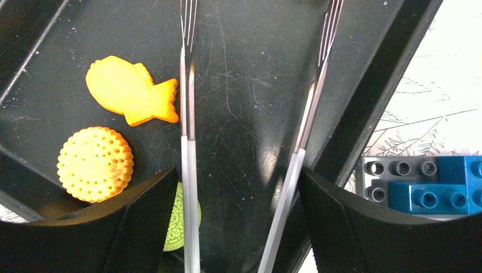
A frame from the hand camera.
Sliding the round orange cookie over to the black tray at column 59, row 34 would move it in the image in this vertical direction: up.
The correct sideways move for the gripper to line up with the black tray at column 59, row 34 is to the left.
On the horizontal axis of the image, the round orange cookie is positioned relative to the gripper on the left.
